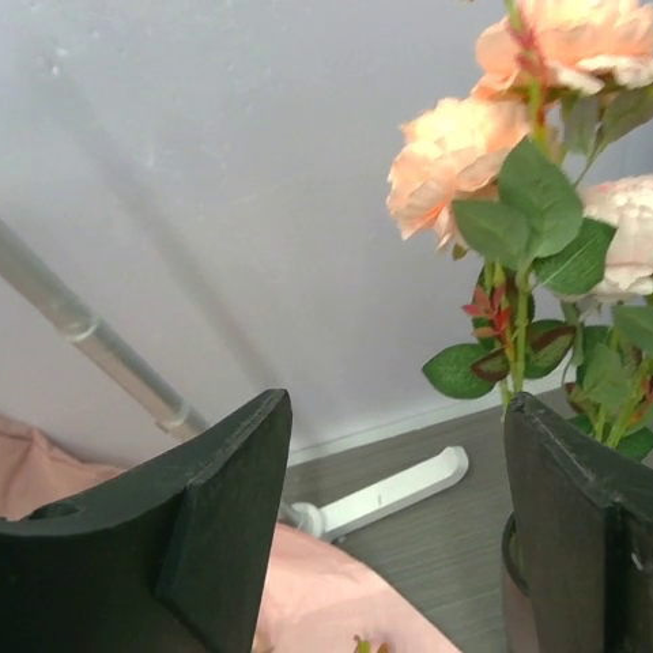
Prompt: Starting from the middle of the photo, should the arm slide left or right to touch the bouquet?
1) right
2) left
Response: 1)

Prompt: If you pull the bouquet toward the centre of the photo, on which side of it are you, right or left?
1) left
2) right
Response: 1)

